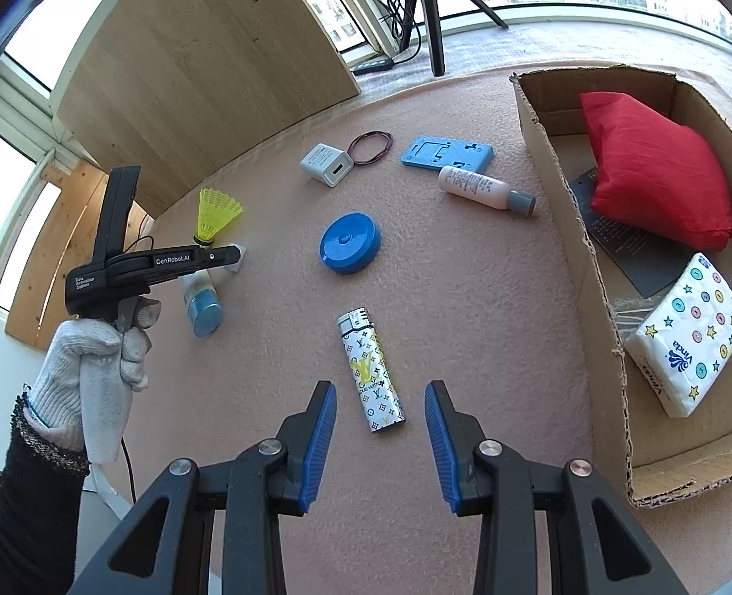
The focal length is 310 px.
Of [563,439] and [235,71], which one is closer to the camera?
[563,439]

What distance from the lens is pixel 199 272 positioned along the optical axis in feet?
1.013

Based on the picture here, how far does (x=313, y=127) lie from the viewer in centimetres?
37.0

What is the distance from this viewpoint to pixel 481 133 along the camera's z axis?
0.757ft

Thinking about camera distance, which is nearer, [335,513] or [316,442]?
[316,442]

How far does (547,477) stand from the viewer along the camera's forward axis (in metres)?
0.060

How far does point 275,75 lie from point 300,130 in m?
0.096

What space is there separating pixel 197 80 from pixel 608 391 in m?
0.567

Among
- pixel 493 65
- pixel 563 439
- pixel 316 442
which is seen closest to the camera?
pixel 316 442

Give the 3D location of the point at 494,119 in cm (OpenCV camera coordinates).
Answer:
(11.6, -16.6, 23.0)

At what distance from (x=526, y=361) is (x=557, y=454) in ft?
0.187

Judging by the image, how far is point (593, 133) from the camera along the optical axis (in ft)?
0.444

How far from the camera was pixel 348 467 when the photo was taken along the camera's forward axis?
0.177 m

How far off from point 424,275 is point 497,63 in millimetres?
307

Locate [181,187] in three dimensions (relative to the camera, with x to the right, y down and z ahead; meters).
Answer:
(-0.374, -0.224, 0.509)

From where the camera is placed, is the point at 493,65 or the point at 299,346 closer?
the point at 299,346

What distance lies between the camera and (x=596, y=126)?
13.2 cm

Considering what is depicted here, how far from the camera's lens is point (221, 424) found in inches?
9.56

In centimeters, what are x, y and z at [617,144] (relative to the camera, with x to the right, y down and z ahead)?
(14.2, -9.1, 11.4)

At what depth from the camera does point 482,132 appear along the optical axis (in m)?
0.231

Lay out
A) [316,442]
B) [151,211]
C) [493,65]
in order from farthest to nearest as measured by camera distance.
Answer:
[151,211] → [493,65] → [316,442]

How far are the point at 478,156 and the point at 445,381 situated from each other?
17.2 centimetres

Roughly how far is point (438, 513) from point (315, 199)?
0.936 feet
